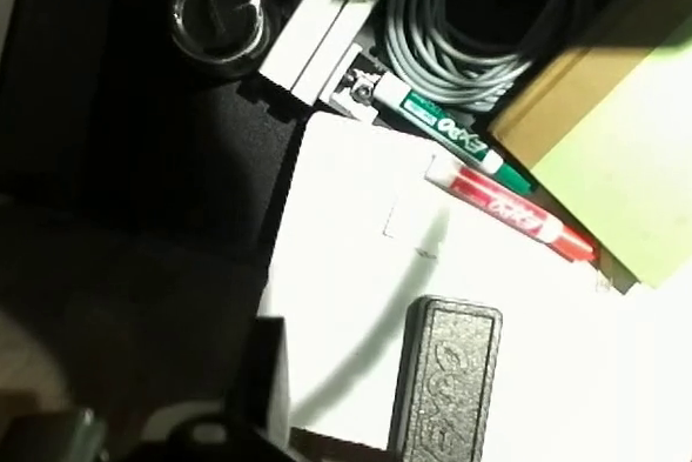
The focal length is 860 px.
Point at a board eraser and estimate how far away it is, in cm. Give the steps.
Pixel: (447, 404)
Opposite edges: (396, 395), (489, 408)
Size in the image = sqrt((489 - 396)^2 + (408 - 395)^2) = 94 px
True size: about 6.0 cm
Depth = focal length * true size / size in the image = 860 * 6.0 / 94 = 54.9 cm
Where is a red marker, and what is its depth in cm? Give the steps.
Pixel: (511, 208)
Opposite edges: (431, 163), (595, 258)
Size in the image = sqrt((595 - 431)^2 + (258 - 163)^2) = 190 px
True size: about 12.3 cm
Depth = focal length * true size / size in the image = 860 * 12.3 / 190 = 55.7 cm
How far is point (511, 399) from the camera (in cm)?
56.9
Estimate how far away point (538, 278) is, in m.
0.564
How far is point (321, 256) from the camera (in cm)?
56.1
